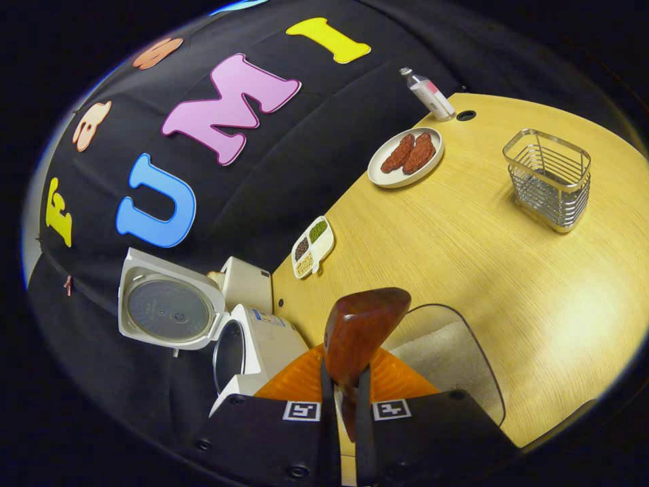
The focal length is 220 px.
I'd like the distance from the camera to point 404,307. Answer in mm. 78 millimeters
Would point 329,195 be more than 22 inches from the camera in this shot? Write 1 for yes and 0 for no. 1
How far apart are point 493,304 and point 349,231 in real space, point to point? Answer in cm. 36.5 centimeters
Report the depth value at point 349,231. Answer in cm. 50.5 centimeters
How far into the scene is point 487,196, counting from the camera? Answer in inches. 10.2 inches
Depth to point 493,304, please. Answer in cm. 18.7 centimeters
